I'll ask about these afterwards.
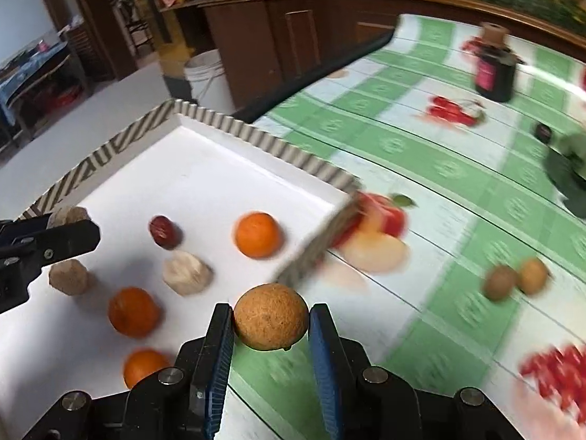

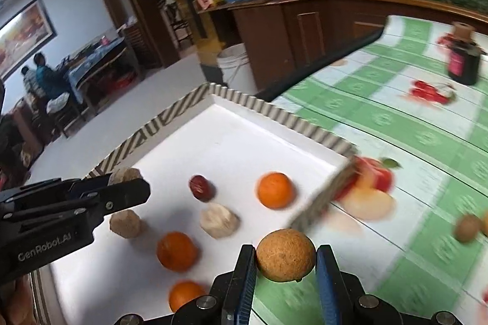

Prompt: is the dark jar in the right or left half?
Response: right

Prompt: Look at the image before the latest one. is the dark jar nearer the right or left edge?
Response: right

